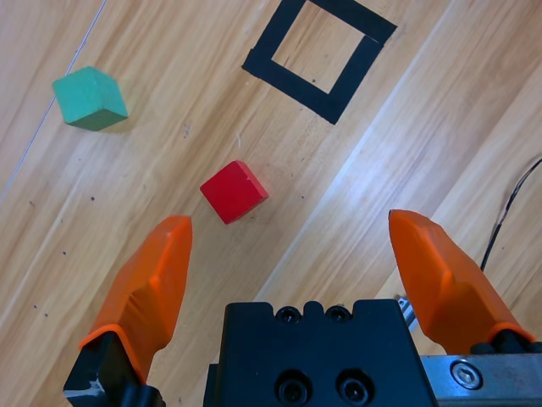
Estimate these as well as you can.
> how far is it the surface at (x=385, y=141) to the surface at (x=388, y=103)
A: 60 millimeters
B: 33 millimeters
B
> What is the distance between the camera and the surface at (x=385, y=141)?
A: 301 millimeters
B: 154 millimeters
A
> How far is the surface at (x=490, y=78) from where the picture was taken?
A: 286 millimeters
B: 59 millimeters
C: 629 millimeters
D: 130 millimeters
A
> How far off is the surface at (x=499, y=229) from the surface at (x=474, y=202)?
A: 20 millimeters
B: 52 millimeters
C: 12 millimeters
D: 32 millimeters
D
